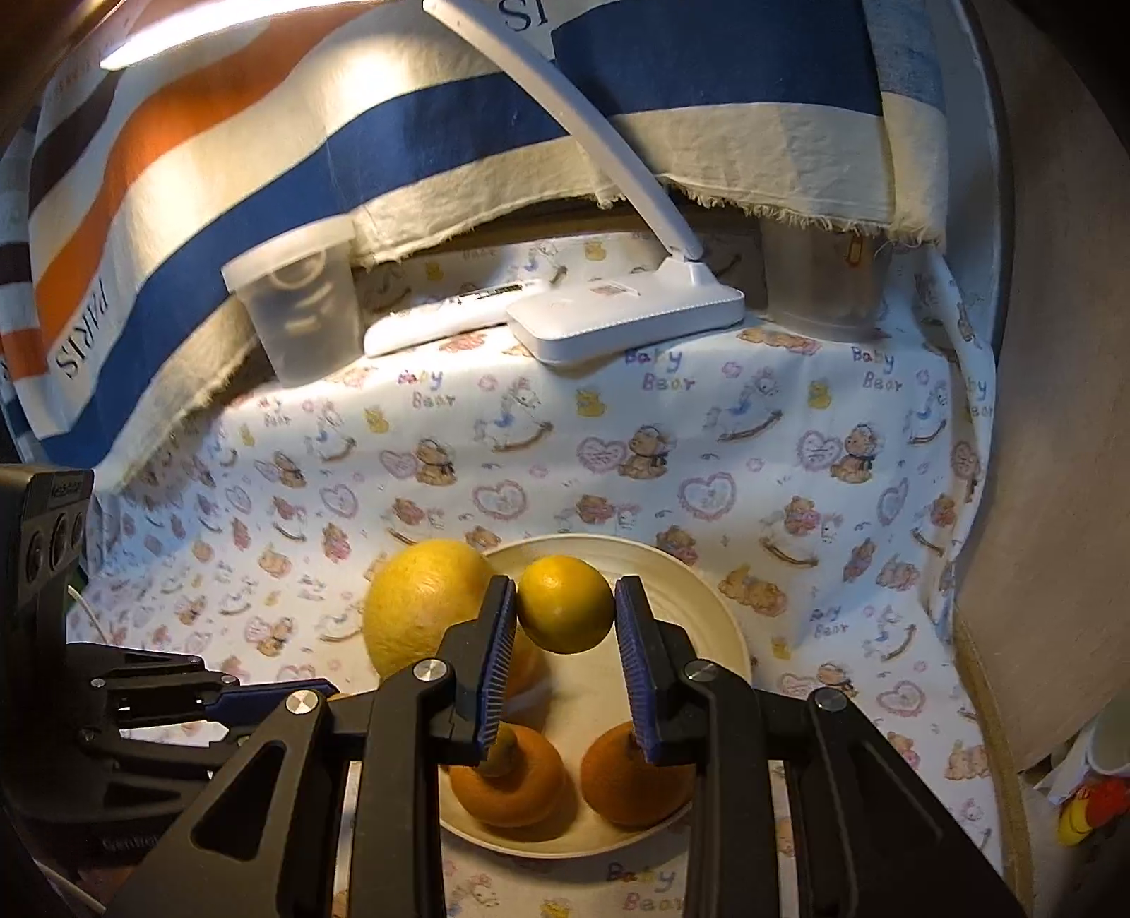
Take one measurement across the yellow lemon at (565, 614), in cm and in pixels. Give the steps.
Real size ≈ 3.1 cm
Opposite edges: (564, 555), (566, 655)
Size in the image = √((566 − 564)² + (655 − 555)²) = 100 px
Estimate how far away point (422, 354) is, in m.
0.252
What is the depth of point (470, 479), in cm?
27.2
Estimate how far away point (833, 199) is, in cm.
12.4
